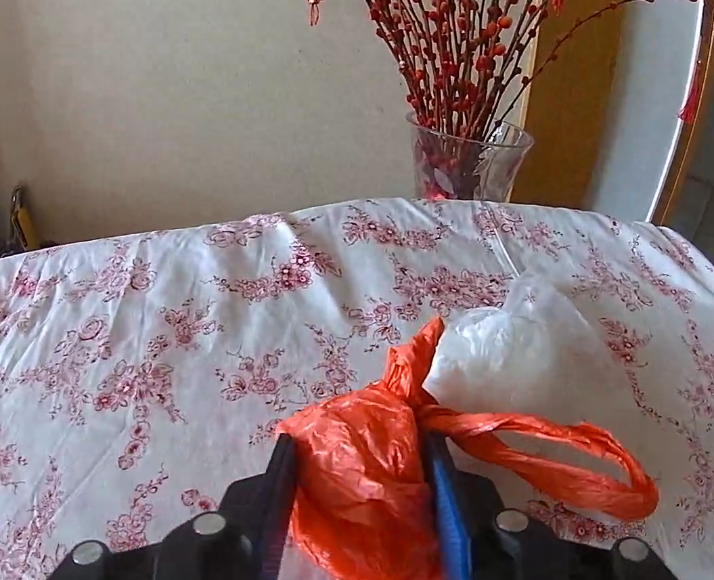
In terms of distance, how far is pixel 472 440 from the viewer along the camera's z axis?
113 millimetres

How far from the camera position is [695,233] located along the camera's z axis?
3.605ft

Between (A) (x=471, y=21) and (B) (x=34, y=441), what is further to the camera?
(A) (x=471, y=21)

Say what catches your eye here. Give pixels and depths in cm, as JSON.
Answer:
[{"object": "worktop", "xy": [92, 411], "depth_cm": 15.6}, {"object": "white bag", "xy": [519, 350], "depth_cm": 13.8}, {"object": "orange bag", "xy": [363, 498], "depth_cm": 9.2}]

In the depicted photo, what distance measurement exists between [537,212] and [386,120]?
0.444 meters

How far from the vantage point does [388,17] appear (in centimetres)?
30.6

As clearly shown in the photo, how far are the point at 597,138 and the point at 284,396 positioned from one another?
734mm

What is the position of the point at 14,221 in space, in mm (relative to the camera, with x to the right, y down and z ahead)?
(-707, -171, 640)

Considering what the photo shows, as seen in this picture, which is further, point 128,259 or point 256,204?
point 256,204

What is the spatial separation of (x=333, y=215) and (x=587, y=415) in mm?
187

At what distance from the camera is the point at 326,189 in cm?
72.9

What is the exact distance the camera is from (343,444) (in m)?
0.103

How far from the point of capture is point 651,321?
21.9 centimetres

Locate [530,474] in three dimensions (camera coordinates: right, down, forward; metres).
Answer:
(0.052, 0.054, 0.107)

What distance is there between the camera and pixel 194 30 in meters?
0.536

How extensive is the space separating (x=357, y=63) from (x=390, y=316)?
53.6 cm

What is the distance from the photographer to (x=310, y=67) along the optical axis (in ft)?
1.945

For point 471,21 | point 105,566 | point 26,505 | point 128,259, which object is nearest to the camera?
point 105,566
